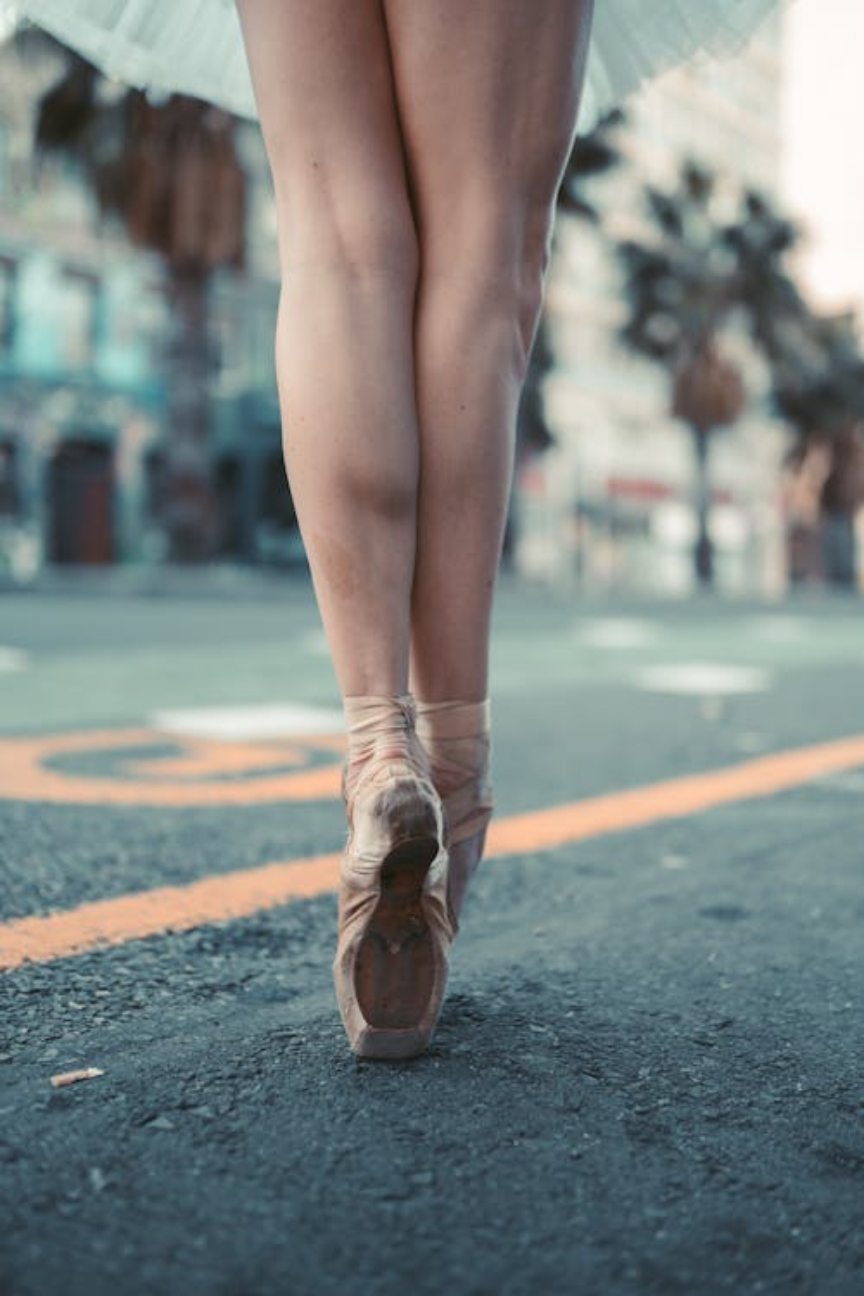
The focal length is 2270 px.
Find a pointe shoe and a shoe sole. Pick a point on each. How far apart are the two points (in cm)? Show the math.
Pointe shoe: at (389, 885), depth ~ 158.6 cm
Shoe sole: at (398, 956), depth ~ 159.5 cm
Difference across the image ~ 5.1 cm
Depth difference = 159.5 - 158.6 = 0.9 cm
Total distance = sqrt(difference across the image**2 + depth difference**2) = sqrt(5.1**2 + 0.9**2) = 5.2 cm
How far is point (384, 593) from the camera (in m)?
1.669
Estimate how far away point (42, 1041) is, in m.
1.592
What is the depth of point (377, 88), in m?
1.685
